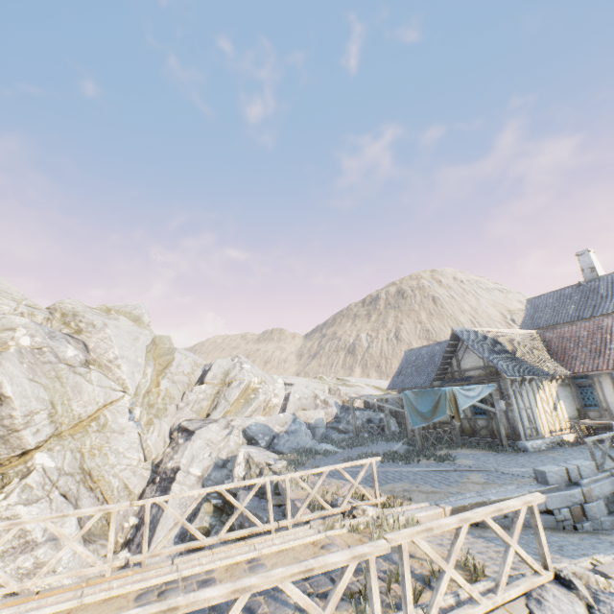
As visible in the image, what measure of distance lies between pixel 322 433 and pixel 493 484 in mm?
15367

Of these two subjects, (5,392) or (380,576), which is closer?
(380,576)

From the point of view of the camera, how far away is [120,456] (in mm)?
17484

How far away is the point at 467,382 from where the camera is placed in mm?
17469

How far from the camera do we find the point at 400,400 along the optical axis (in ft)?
69.7

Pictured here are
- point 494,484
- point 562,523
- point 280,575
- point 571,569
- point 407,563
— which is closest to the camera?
point 280,575

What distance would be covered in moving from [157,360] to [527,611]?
87.7 ft

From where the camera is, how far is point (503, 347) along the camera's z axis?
17688 mm

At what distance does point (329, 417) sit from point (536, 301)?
785 inches

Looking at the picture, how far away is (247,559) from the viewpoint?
6055 millimetres

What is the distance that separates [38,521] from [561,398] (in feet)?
71.7

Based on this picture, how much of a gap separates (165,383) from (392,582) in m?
22.1

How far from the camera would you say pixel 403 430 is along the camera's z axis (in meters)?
22.8

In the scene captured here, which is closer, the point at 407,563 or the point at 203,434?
the point at 407,563

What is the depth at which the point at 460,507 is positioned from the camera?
7945mm

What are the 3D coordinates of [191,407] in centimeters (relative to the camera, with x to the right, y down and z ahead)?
(-848, 736, 2253)

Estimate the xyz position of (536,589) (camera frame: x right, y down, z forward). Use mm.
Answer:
(3193, 3926, 4266)

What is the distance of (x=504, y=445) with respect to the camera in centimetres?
1489

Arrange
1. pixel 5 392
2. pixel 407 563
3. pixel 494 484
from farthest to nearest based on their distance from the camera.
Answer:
1. pixel 5 392
2. pixel 494 484
3. pixel 407 563

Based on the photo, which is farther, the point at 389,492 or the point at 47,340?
the point at 47,340

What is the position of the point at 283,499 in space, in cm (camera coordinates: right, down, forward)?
(-86, 701, 1119)

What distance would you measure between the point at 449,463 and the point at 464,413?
531cm

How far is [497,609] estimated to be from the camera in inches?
159
